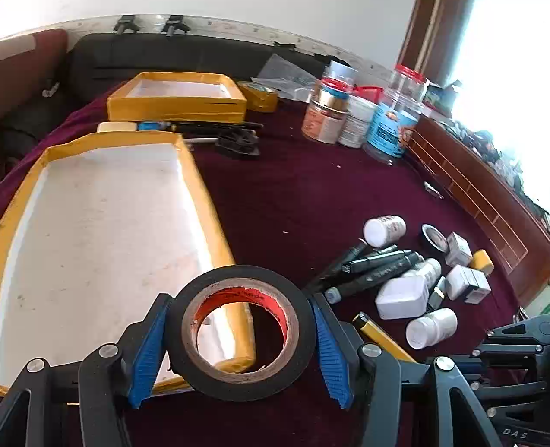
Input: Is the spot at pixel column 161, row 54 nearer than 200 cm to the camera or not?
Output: yes
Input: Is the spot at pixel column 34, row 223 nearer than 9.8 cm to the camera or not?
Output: no
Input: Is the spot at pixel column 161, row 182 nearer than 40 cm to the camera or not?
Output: yes
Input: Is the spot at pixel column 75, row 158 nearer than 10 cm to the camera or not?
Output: no
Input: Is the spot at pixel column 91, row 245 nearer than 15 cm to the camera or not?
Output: no
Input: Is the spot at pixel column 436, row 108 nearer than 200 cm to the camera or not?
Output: yes
